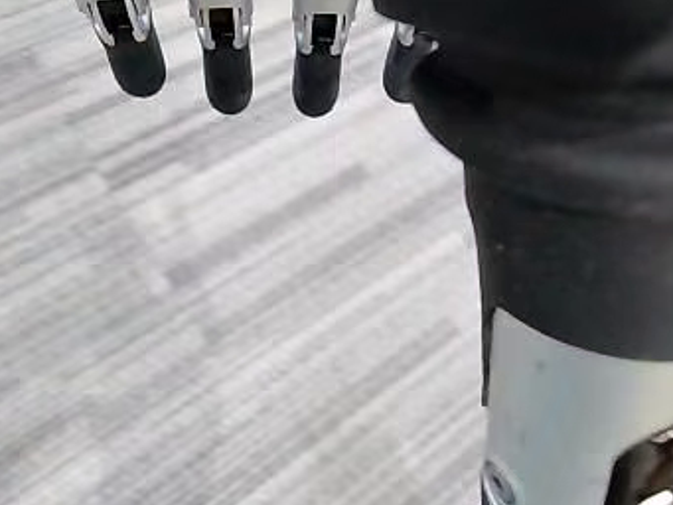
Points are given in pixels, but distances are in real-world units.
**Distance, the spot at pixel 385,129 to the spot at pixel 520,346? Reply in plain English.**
The straight-line distance between the spot at pixel 385,129 and the spot at pixel 520,346 is 59.3 cm.

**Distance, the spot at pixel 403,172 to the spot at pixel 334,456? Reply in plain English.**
The straight-line distance between the spot at pixel 403,172 and the spot at pixel 334,456 is 30.2 cm.

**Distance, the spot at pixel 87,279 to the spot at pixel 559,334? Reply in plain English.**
The straight-line distance between the spot at pixel 87,279 and the spot at pixel 559,334 is 51.2 cm.

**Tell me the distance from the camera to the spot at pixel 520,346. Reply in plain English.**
From where the picture was taken, the spot at pixel 520,346 is about 8.9 cm away.

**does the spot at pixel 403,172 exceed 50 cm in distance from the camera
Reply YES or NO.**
YES.

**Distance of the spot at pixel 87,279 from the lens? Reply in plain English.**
The spot at pixel 87,279 has a depth from the camera of 52.6 cm.

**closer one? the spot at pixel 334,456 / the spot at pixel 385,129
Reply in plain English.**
From the camera's viewpoint, the closer of the spot at pixel 334,456 and the spot at pixel 385,129 is the spot at pixel 334,456.

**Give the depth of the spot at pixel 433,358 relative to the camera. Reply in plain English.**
The spot at pixel 433,358 is at a depth of 60.0 cm.

